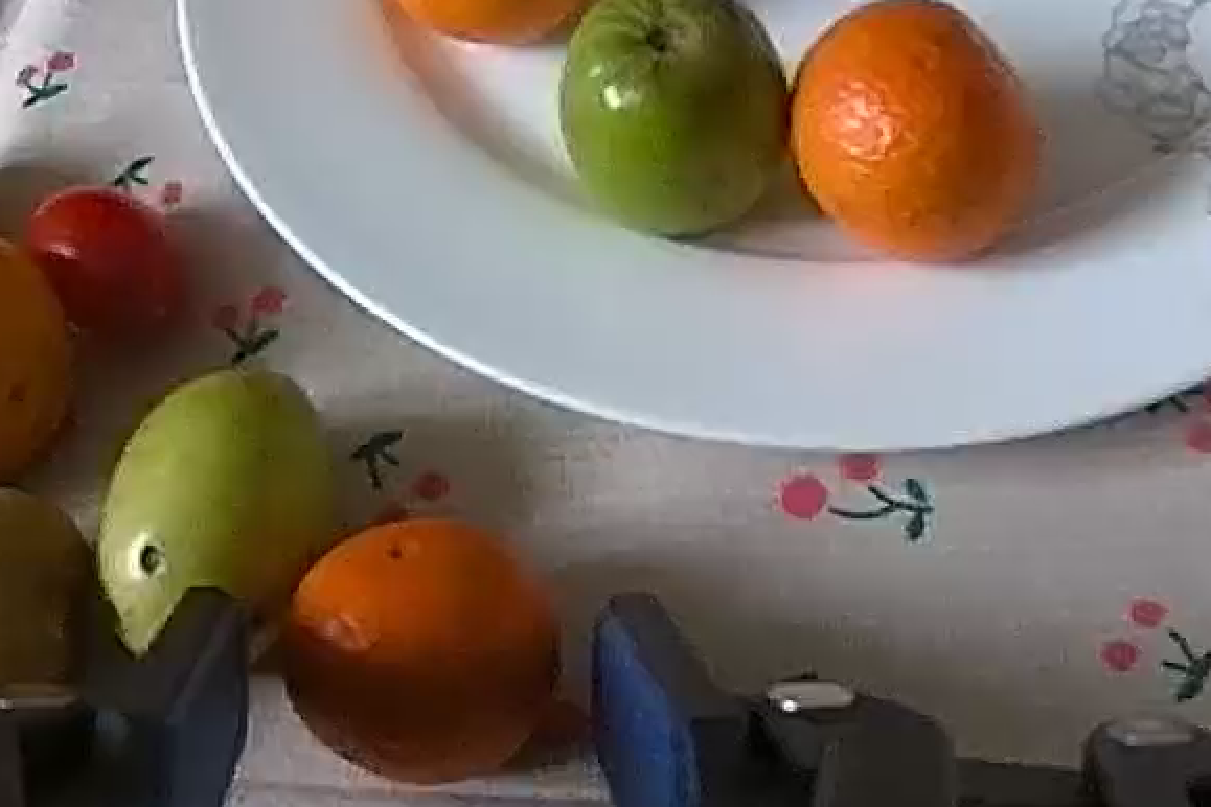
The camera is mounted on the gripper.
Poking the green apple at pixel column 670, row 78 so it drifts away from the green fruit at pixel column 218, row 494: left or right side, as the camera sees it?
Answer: left
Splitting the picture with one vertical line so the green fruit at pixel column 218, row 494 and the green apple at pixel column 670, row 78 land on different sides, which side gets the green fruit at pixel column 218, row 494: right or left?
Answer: left
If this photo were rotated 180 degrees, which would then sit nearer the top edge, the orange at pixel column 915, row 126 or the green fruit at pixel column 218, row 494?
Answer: the green fruit
